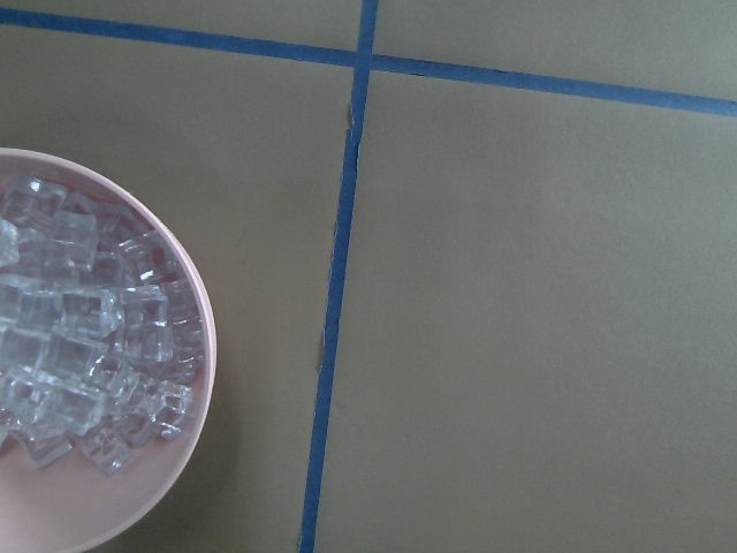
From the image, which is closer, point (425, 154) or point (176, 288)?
point (176, 288)

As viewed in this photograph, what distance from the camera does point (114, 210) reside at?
281 mm

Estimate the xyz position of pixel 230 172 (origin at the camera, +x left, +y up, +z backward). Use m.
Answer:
(0.090, 0.067, -0.347)

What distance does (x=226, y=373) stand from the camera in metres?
0.353

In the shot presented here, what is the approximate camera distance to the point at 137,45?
1.120 feet

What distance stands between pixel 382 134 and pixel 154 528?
0.302m

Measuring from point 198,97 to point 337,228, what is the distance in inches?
4.85

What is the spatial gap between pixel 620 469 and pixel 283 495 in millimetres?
229

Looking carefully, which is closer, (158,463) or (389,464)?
(158,463)

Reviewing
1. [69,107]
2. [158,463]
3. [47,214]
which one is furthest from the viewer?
[69,107]

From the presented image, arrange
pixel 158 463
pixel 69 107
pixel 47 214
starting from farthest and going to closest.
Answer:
pixel 69 107 → pixel 158 463 → pixel 47 214

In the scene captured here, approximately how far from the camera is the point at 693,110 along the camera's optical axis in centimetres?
35.3

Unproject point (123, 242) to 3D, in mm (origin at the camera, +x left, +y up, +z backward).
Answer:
(133, 17, -288)

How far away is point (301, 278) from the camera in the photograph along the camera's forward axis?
35.1 cm

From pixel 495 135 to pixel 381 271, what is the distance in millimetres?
117

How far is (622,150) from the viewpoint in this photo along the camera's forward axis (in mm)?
353

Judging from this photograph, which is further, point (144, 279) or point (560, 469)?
point (560, 469)

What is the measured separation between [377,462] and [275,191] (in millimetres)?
193

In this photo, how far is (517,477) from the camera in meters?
0.362

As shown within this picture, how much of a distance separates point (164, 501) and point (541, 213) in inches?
12.45

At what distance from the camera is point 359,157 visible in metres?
0.349

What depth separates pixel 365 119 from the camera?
34.8 cm

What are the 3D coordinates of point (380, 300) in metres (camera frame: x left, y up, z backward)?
(-0.007, -0.017, -0.354)
